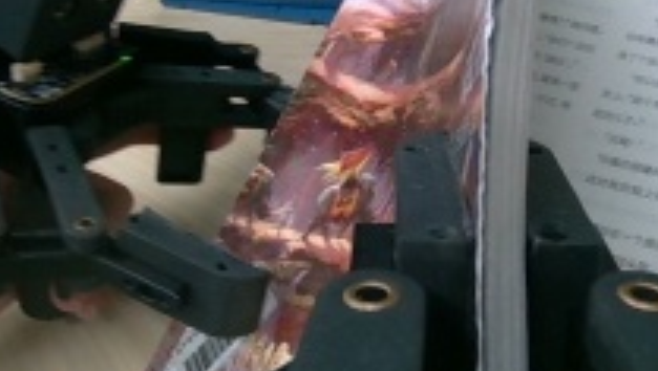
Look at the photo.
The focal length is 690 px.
- How much further from the camera does point column 209, row 246 appear to be than point column 439, row 312?
- 10.5 cm
- How far away does point column 366, row 92 sit from the point where this was shot?
- 19.5 cm
- Which is closer to the camera if you compare point column 568, row 284 and point column 256, row 183?
- point column 568, row 284
- What is the Euclidean distance between point column 439, row 259 and point column 568, row 284?
- 1.5 cm
